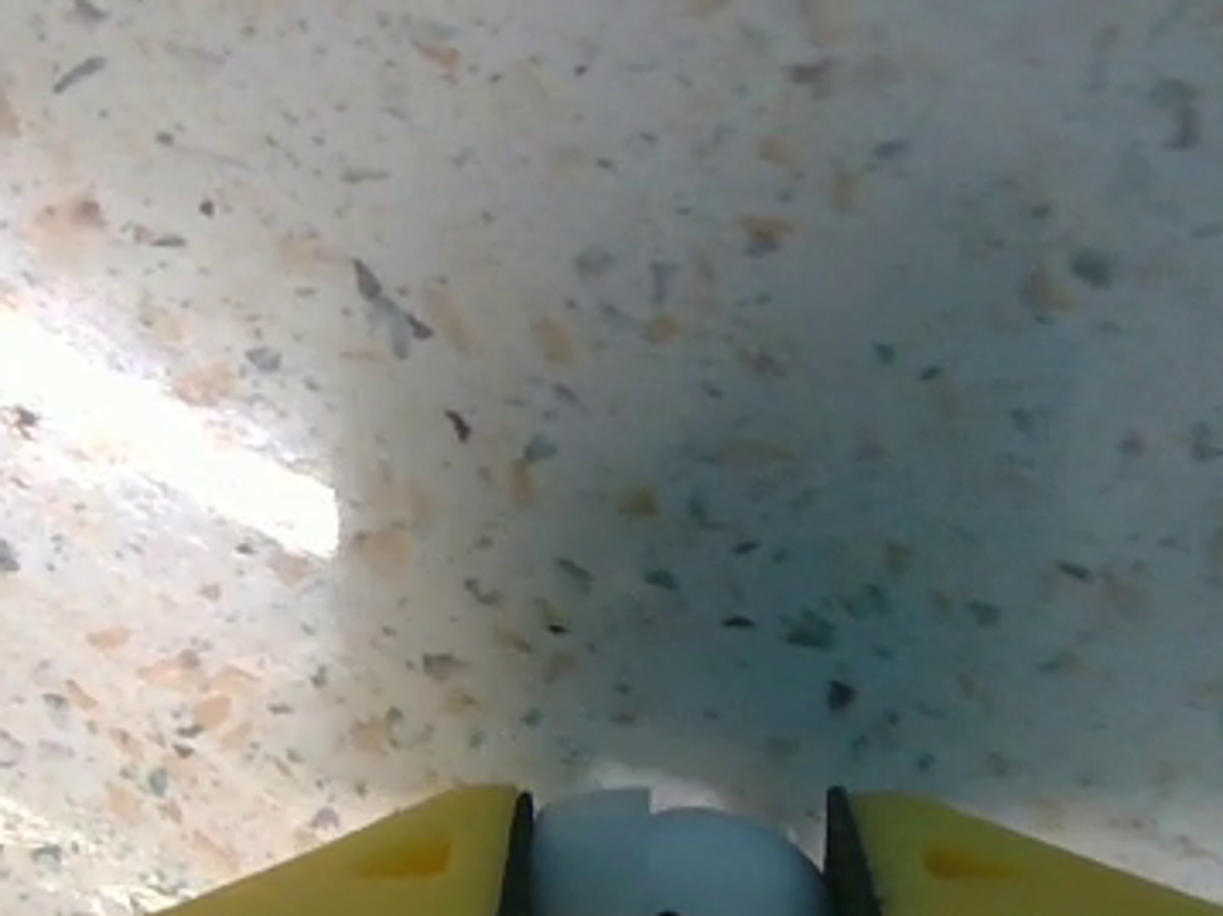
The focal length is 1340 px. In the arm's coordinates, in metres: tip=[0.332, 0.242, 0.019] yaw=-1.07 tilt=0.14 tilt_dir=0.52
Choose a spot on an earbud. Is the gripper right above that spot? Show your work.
Earbud: at (681, 914)
Spot straight below the gripper: (687, 862)
Gap right in the image ~ -0.001 m
Gap up in the image ~ 0.004 m
Image right, in the arm's axes = (cos(yaw), sin(yaw)) = (cos(-1.07), sin(-1.07)) = (0.480, -0.877)
Image up, in the arm's axes = (-sin(yaw), cos(yaw)) = (0.877, 0.480)
Move = gap right * image right + gap up * image up = -0.001 * (0.480, -0.877) + 0.004 * (0.877, 0.480) = (0.003, 0.003) m
Target = tip + move = (0.332, 0.242) + (0.003, 0.003) = (0.335, 0.245) m
Distance to move = sqrt(0.003**2 + 0.003**2) = 0.004 m
Lined up (within 0.02 m)? 0.004 < 0.02, so yes
